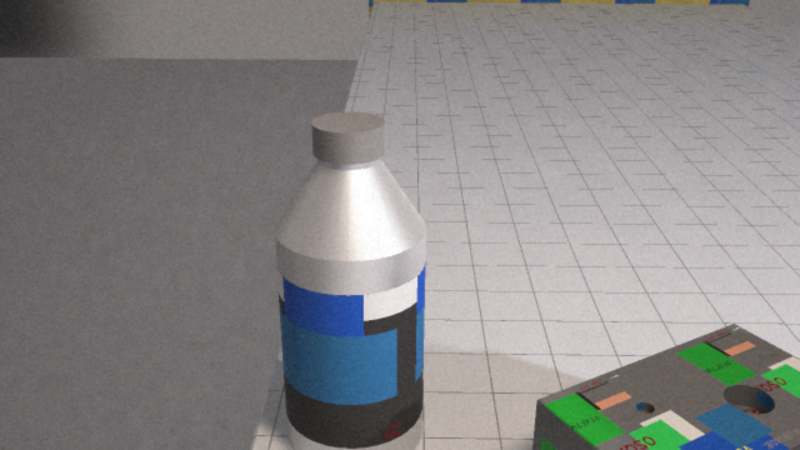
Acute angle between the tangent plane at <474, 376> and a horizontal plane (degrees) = 0
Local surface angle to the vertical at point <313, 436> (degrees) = 1
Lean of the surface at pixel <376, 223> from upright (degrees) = 33
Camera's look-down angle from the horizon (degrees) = 24
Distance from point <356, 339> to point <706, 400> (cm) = 14
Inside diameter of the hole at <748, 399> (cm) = 2
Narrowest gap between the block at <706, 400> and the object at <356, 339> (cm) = 6
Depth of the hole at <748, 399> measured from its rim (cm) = 1
